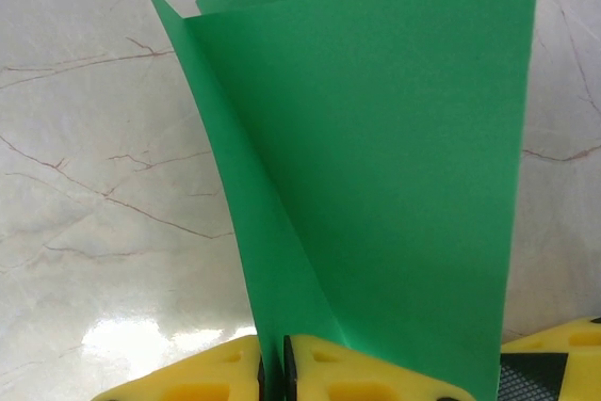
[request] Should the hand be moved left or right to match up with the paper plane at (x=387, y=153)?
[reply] Easy: right.
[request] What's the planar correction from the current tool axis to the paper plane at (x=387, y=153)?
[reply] Go 3.1 cm right and 3.2 cm up.
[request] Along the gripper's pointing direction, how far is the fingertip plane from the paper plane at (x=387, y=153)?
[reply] I'd say 4.3 cm.
